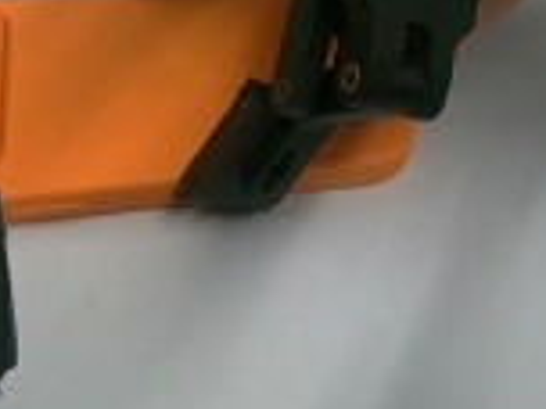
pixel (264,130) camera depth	16 cm
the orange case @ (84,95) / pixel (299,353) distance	9 cm
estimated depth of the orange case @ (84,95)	20 cm
